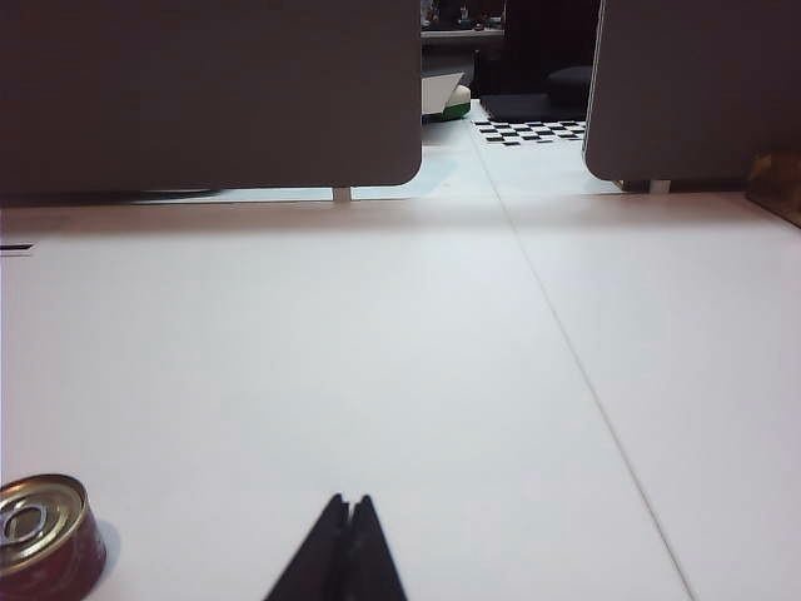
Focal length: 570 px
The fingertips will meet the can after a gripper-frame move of 14.1 centimetres to the left, 12.9 centimetres down and 8.3 centimetres forward.
